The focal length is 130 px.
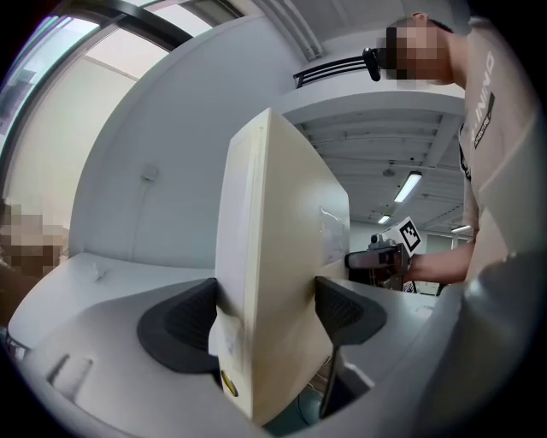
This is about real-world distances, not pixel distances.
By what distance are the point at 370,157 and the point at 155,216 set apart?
2789 mm

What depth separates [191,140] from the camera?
27.17 inches

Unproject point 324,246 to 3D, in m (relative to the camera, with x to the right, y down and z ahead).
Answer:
(0.047, 0.026, 0.109)

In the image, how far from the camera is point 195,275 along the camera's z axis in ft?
2.04

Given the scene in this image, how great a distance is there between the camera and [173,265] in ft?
2.23

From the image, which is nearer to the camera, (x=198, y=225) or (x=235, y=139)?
(x=235, y=139)

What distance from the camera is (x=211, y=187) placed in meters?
0.86

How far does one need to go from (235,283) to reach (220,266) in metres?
0.02

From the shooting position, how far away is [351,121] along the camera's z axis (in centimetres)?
128.3

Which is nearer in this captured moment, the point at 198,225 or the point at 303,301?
the point at 303,301

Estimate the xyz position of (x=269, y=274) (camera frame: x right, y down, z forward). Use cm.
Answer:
(-0.1, 2.9, 6.3)

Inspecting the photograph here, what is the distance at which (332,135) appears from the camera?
163.1 centimetres

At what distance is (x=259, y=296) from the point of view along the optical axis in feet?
0.19

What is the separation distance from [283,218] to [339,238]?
0.312 ft

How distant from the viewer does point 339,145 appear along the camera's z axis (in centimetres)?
175.9

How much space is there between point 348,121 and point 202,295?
205.8cm

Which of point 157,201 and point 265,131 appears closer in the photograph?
point 265,131

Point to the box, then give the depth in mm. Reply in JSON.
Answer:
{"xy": [274, 256], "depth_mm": 68}
